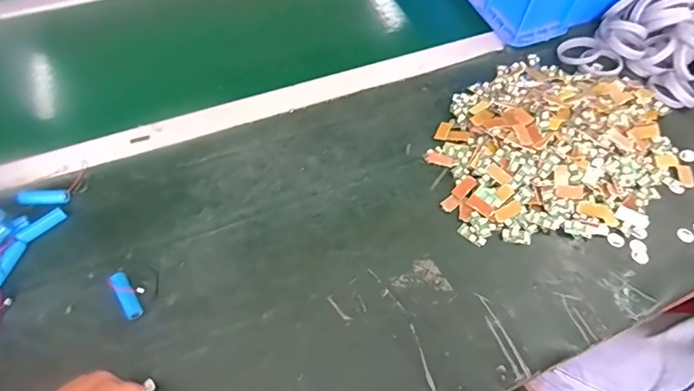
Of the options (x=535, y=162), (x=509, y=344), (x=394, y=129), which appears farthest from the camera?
(x=394, y=129)

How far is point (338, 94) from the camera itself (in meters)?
0.594

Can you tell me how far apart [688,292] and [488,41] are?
41.9 cm

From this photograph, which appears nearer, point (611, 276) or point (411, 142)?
point (611, 276)

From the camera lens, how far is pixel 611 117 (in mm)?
528

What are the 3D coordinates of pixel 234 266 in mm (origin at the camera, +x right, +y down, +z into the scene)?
(-120, 76, 451)

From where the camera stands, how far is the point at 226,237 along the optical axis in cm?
46.8

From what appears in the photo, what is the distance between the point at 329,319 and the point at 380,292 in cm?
6.0

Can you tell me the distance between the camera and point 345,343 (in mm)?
409

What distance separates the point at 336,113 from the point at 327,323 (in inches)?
11.11

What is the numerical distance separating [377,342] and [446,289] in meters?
0.093

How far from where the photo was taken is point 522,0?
0.594 meters

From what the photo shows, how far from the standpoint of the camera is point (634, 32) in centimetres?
60.8

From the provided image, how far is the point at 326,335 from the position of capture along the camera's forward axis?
16.22 inches

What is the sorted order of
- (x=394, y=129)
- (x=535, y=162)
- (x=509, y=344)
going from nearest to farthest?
(x=509, y=344) < (x=535, y=162) < (x=394, y=129)

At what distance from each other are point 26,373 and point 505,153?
0.546m

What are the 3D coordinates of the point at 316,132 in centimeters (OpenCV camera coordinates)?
(-3.9, -8.1, 54.6)

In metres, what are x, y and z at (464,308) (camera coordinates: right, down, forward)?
(0.121, 0.116, 0.432)

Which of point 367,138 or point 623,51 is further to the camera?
point 623,51

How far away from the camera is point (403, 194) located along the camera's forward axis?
0.506 metres

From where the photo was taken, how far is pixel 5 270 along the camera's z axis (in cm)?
43.0

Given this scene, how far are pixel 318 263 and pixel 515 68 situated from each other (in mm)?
413
